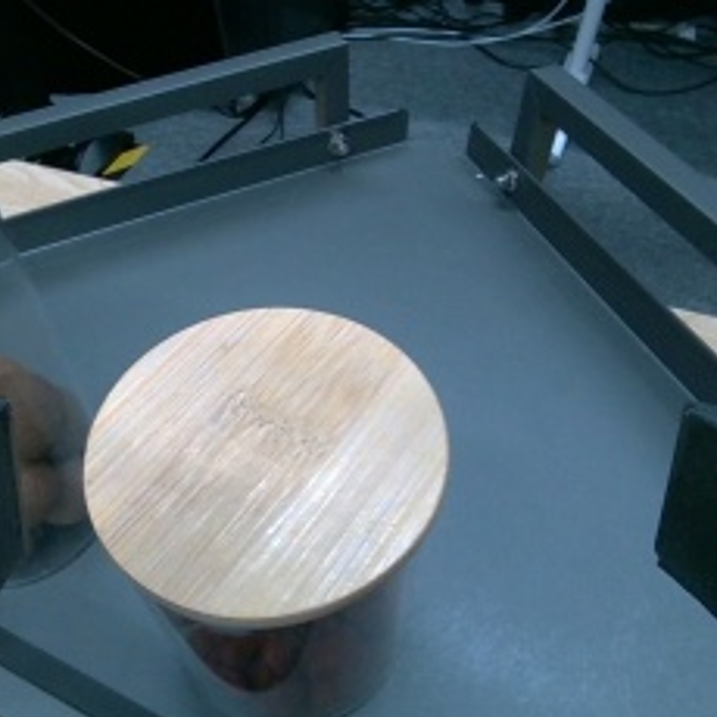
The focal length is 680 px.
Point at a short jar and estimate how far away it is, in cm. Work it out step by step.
Pixel: (266, 469)
Edges: (86, 457), (409, 554)
Apparent span = √((409 - 86)² + (554 - 457)²) = 337 px
Actual span ≈ 6.1 cm
Depth = focal length × actual span / apparent span = 680 × 6.1 / 337 = 12.3 cm
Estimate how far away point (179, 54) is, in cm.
154.4
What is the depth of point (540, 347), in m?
0.242
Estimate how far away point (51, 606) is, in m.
0.198
